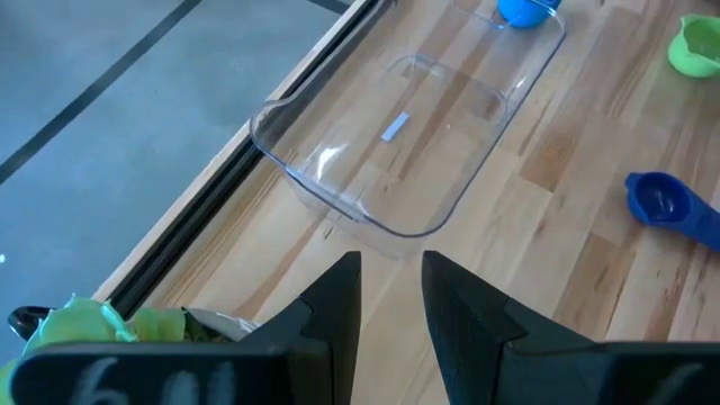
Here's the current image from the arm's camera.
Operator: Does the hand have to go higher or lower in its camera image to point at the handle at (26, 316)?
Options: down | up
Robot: down
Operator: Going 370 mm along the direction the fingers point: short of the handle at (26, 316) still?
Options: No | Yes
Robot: No
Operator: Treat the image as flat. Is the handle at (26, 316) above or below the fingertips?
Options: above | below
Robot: below
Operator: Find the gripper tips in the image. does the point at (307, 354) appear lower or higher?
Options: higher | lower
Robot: lower
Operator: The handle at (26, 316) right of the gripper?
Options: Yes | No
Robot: No
